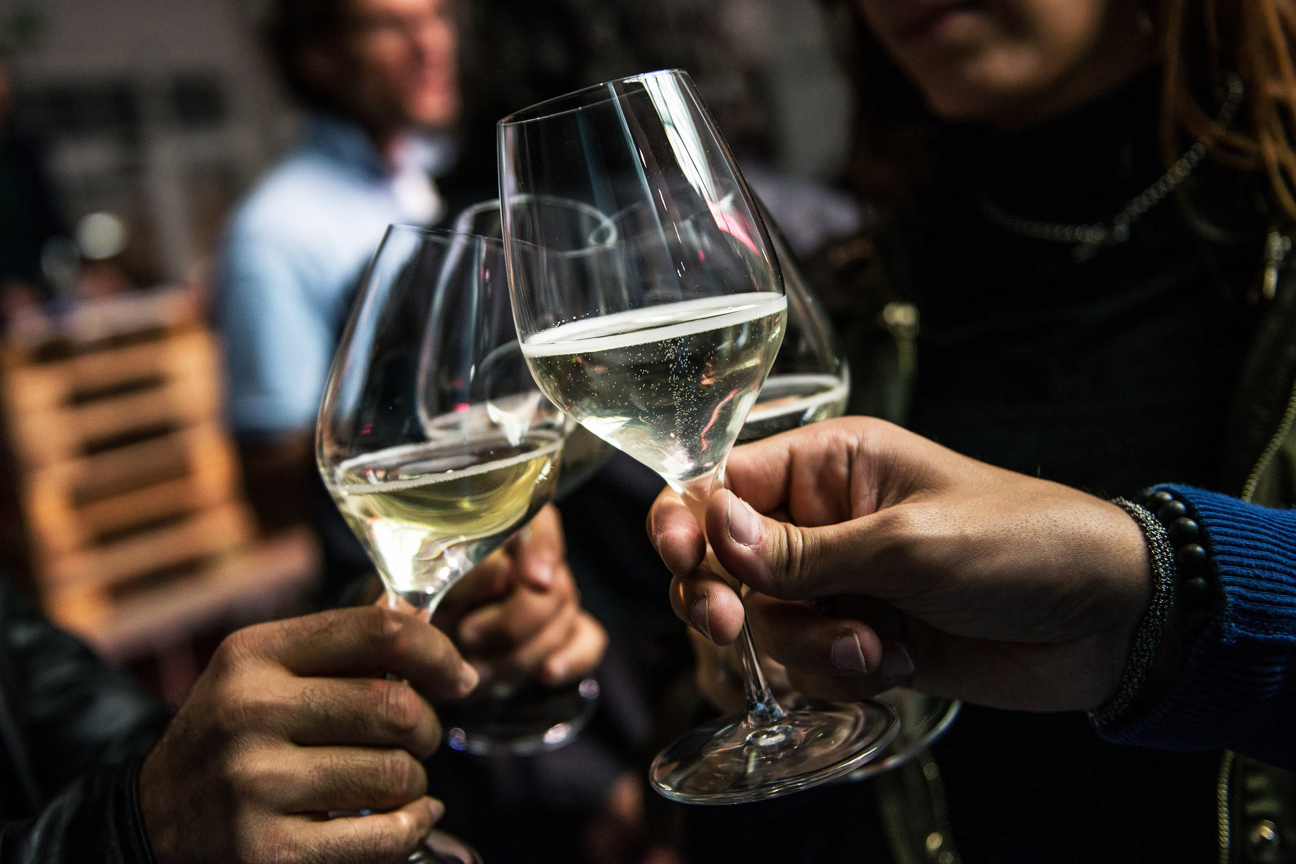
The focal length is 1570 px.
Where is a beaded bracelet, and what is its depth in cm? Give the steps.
Pixel: (1166, 591)
Edges: (1118, 723), (1182, 503)
Size in the image = √((1182 − 1118)² + (723 − 503)²) = 229 px
Real size ≈ 6.9 cm
Depth = focal length × real size ÷ size in the image = 1570 × 6.9 ÷ 229 = 47.3 cm
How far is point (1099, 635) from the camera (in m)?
0.482
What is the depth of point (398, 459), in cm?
51.6
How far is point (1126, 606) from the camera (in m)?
0.472
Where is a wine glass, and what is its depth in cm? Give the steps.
Pixel: (665, 362)
Edges: (592, 87), (784, 792)
Size in the image = √((784 − 592)² + (792 − 87)²) = 731 px
Real size ≈ 21.1 cm
Depth = focal length × real size ÷ size in the image = 1570 × 21.1 ÷ 731 = 45.3 cm
